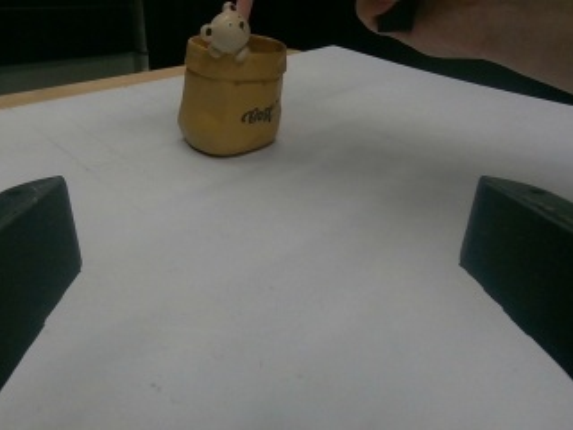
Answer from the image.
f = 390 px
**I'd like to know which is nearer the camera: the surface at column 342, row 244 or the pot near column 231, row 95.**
The surface at column 342, row 244, by the look of it.

